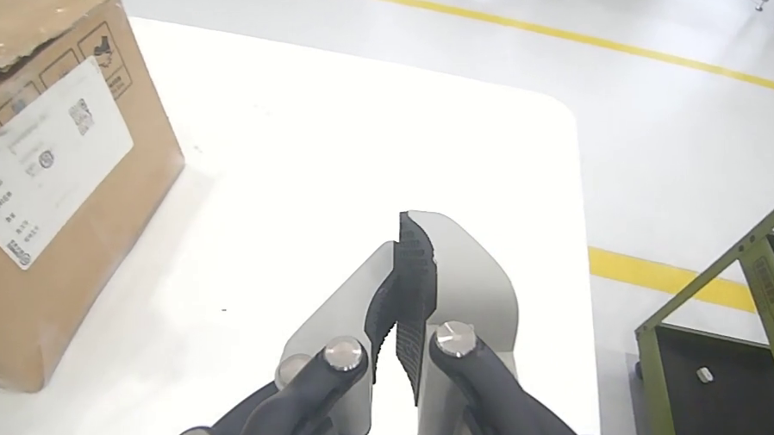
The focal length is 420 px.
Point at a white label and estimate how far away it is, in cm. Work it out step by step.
Pixel: (46, 160)
Edges: (15, 117), (86, 198)
Size in the image = sqrt((86 - 15)^2 + (198 - 117)^2) = 108 px
Actual size: about 7.1 cm
Distance = focal length * actual size / size in the image = 420 * 7.1 / 108 = 27.6 cm
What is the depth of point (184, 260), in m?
0.356
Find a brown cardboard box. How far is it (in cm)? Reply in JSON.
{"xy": [11, 185], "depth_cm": 23.2}
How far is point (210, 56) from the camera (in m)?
0.534
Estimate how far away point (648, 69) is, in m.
1.923
